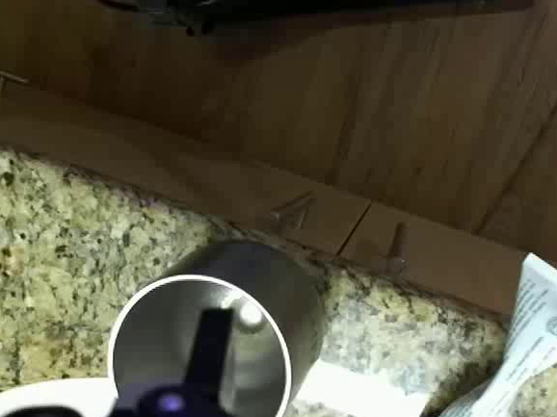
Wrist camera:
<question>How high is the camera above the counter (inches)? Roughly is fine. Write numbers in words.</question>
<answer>fifteen inches</answer>
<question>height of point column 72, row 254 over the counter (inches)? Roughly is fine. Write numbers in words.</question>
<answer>zero inches</answer>
